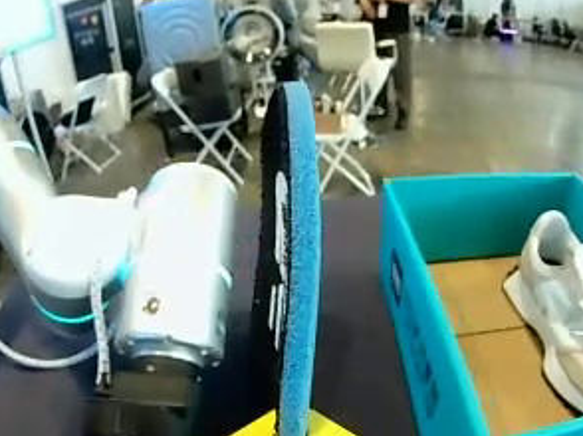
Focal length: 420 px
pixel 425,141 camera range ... 3165 mm
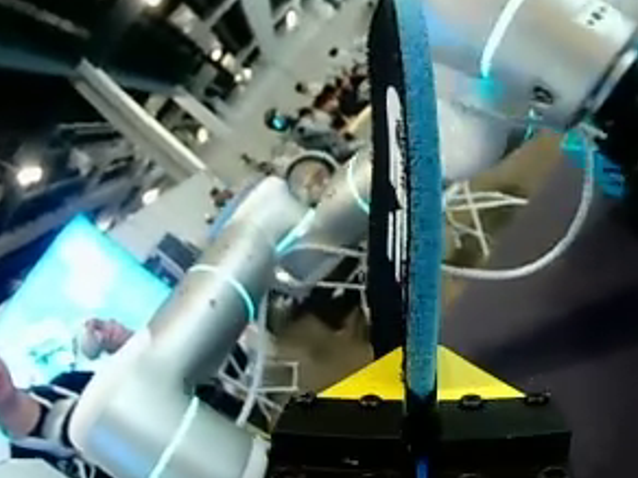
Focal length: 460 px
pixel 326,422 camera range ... 85 mm
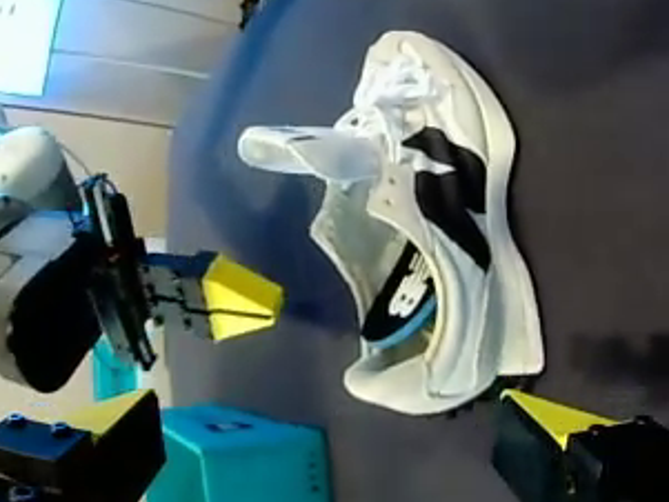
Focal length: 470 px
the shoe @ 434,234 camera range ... 256 mm
